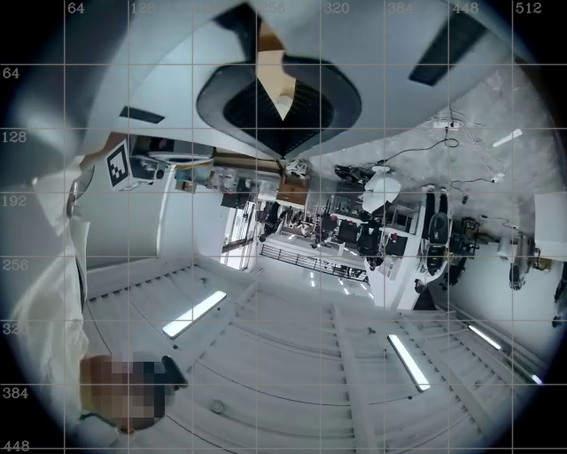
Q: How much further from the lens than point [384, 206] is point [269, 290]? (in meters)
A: 1.70 m
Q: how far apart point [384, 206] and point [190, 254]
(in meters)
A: 5.04 m
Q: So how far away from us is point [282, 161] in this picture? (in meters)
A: 2.69 m
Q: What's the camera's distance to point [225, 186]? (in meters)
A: 3.54 m
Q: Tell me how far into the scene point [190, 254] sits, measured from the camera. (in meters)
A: 3.76 m
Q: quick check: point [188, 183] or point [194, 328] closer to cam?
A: point [194, 328]
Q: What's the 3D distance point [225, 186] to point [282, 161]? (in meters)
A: 1.82 m
